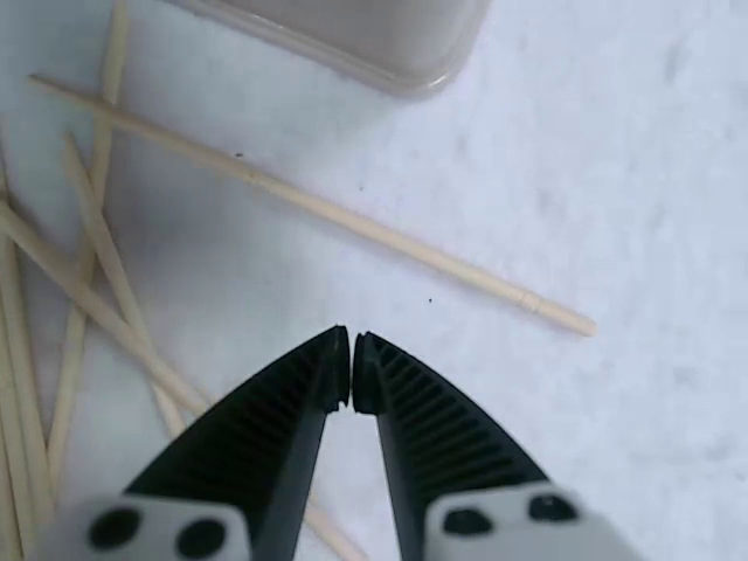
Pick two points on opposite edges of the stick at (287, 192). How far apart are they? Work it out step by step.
Actual span ≈ 20.1 cm
Opposite edges: (29, 77), (595, 330)
Span in pixels = √((595 − 29)² + (330 − 77)²) = 620 px
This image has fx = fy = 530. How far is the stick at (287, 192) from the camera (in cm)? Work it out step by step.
Distance = focal length × actual span / span in pixels = 530 × 20.1 / 620 = 17.2 cm
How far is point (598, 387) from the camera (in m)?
0.169
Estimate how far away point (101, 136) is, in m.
0.172
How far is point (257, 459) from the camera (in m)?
0.088
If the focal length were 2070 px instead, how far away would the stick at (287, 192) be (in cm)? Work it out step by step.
Distance = focal length × actual span / span in pixels = 2070 × 20.1 / 620 = 67.1 cm
